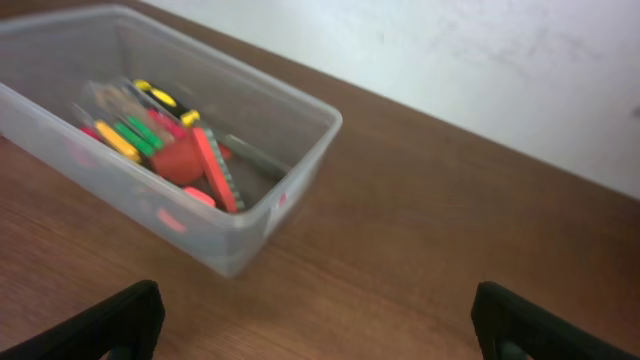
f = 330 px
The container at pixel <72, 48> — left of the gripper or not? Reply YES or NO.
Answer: YES
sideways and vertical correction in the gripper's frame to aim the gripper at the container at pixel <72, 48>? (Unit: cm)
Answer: Aligning the claw with the container at pixel <72, 48> in the gripper's frame takes 27.6 centimeters left and 5.5 centimeters up.
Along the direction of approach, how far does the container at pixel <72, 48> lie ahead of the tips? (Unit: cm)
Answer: Along the tool axis, the container at pixel <72, 48> sits beyond the tool tip by 31.4 centimeters.
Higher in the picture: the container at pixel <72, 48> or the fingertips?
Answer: The container at pixel <72, 48> is higher in the picture.
